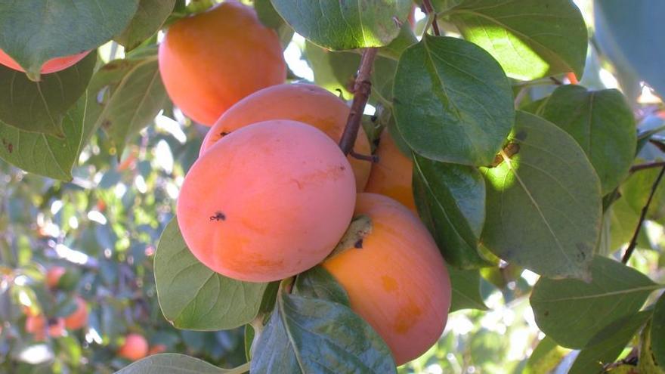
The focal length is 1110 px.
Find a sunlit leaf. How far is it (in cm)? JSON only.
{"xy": [589, 301], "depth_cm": 56.3}
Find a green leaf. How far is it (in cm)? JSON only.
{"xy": [543, 202], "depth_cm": 48.4}
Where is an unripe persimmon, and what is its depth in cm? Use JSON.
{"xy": [267, 201], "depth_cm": 42.7}
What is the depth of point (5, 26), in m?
0.403
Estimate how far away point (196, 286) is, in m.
0.506
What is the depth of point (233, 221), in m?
0.429
